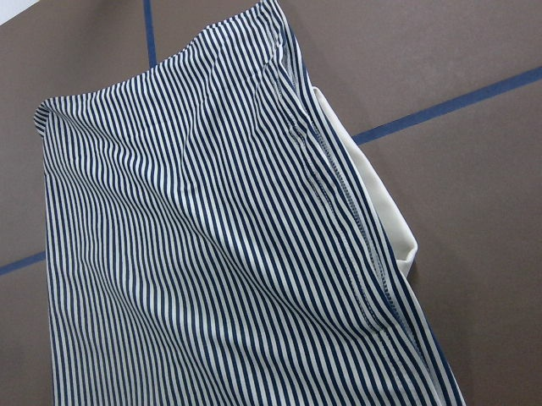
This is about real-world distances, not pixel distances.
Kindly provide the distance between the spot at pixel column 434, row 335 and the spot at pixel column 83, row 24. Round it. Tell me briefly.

About 0.55 m, straight-line.

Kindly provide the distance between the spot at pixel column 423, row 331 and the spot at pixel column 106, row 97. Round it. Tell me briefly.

About 0.40 m, straight-line.

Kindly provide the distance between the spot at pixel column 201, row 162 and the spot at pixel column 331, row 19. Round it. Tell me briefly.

About 0.18 m, straight-line.

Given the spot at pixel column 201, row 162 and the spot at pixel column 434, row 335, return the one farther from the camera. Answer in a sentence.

The spot at pixel column 201, row 162 is more distant.

